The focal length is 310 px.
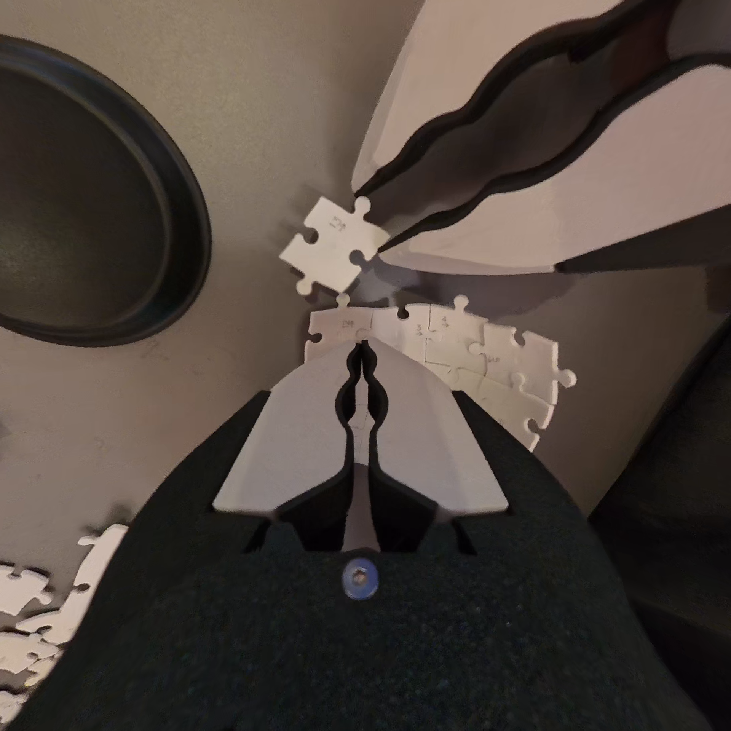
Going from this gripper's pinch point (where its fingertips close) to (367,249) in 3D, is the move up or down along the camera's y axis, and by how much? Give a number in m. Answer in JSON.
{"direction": "up", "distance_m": 0.035}

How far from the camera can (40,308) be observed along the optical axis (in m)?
0.102

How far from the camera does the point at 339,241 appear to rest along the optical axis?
4.59 inches

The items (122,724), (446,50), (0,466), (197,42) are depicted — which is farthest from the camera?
(0,466)

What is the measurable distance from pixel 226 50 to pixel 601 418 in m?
0.272

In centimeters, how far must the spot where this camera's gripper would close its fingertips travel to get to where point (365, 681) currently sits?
11.5

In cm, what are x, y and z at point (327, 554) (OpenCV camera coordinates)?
(-0.7, 3.2, 5.2)

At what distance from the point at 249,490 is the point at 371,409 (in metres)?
0.049

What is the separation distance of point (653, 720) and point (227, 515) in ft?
0.225

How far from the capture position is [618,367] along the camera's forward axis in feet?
0.643

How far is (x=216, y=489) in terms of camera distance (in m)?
0.067

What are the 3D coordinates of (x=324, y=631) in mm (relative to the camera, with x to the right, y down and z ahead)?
(-6, 38, 43)

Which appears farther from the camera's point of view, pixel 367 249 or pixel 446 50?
pixel 367 249

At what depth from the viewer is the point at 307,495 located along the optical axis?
6.5 cm

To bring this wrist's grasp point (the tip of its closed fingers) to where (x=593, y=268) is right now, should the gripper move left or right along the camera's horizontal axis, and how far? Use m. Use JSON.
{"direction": "right", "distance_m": 0.058}

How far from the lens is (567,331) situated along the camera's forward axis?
17.6cm

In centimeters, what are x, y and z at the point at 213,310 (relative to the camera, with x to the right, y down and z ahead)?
(-6.3, -2.3, 12.7)

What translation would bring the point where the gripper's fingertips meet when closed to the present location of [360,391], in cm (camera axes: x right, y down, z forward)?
(-0.1, 2.2, 0.7)

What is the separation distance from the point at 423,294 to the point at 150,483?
16.0 centimetres

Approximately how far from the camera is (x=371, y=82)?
0.112 m

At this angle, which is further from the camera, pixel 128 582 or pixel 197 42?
pixel 197 42

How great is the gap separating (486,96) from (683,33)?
1.54 inches

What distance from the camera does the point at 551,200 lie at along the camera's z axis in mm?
73

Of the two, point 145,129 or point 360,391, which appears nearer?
point 145,129

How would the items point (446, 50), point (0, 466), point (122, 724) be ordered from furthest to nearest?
point (0, 466), point (446, 50), point (122, 724)

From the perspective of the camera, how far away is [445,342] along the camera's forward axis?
136 mm

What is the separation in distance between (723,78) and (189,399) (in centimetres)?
17.7
